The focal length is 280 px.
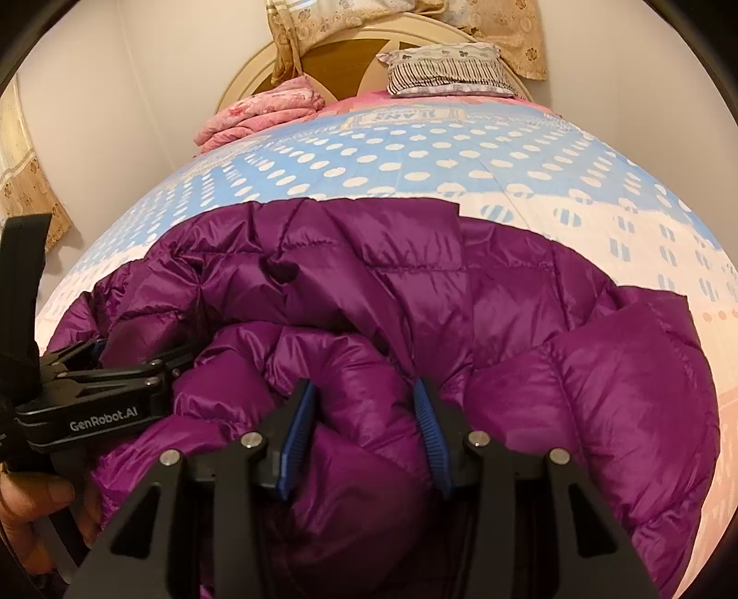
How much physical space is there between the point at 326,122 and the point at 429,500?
0.840 m

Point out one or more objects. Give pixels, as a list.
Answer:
- round headboard (351, 55)

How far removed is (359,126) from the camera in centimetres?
51.7

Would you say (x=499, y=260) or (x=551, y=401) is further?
(x=499, y=260)

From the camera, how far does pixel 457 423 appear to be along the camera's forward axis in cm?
8.1

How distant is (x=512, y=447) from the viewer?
8.3cm

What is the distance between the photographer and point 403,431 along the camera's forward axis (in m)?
0.092

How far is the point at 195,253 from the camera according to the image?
15.6cm

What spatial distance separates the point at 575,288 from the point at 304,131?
0.728m

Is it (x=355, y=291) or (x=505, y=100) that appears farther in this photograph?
(x=505, y=100)

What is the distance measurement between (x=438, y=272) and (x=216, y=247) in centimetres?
12.7

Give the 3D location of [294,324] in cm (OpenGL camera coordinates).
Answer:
(-3.3, -0.4, -13.6)

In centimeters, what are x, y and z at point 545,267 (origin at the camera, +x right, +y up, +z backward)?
(9.8, 2.6, -13.0)

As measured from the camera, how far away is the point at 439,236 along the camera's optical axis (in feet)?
0.430

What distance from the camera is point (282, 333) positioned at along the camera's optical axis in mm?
132

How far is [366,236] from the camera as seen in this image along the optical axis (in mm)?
136

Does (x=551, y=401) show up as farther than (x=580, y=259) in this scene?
No

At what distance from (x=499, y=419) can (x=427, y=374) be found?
0.037m
